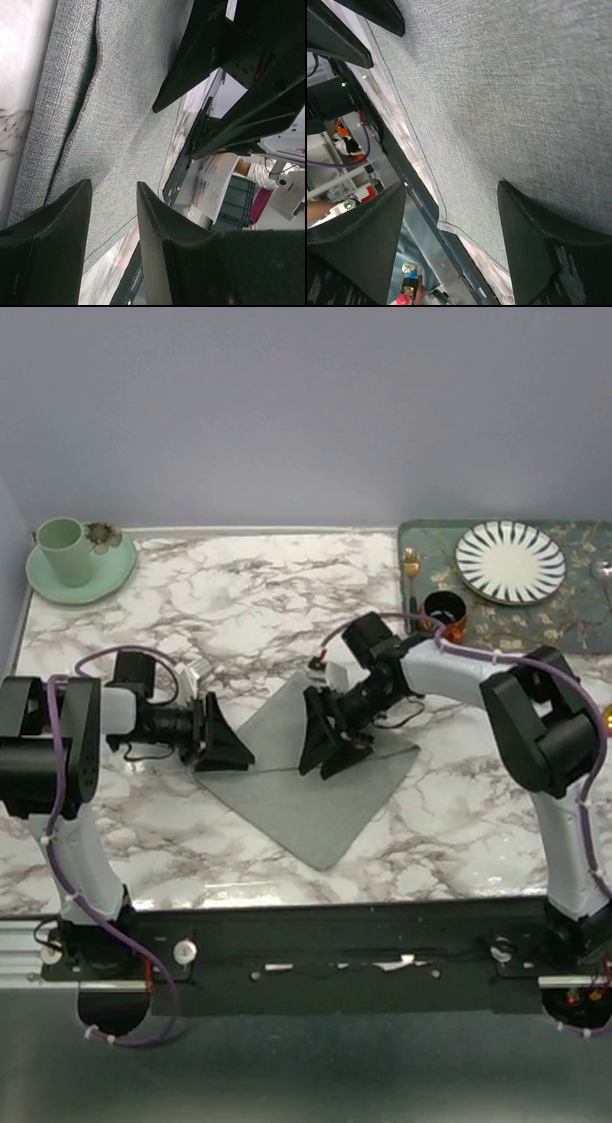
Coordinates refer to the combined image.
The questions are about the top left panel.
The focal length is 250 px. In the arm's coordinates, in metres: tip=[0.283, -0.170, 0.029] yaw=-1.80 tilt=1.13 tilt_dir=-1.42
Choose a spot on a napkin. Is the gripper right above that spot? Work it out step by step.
Napkin: at (124, 115)
Going straight down, the gripper lands at: (85, 179)
Gap right in the picture ≈ 0.046 m
Gap up in the picture ≈ 0.027 m
Picture right, in the arm's axes = (cos(yaw), sin(yaw)) = (cos(-1.80), sin(-1.80)) = (-0.227, -0.974)
Picture up, in the arm's axes = (-sin(yaw), cos(yaw)) = (0.974, -0.227)
Move = gap right × picture right + gap up × picture up = 0.046 × (-0.227, -0.974) + 0.027 × (0.974, -0.227) = (0.016, -0.051) m
Target = tip + move = (0.283, -0.170) + (0.016, -0.051) = (0.299, -0.221) m
Distance to move = √(0.016² + (-0.051)²) = 0.053 m
Lined up (within 0.02 m)? 0.053 ≥ 0.02, so no
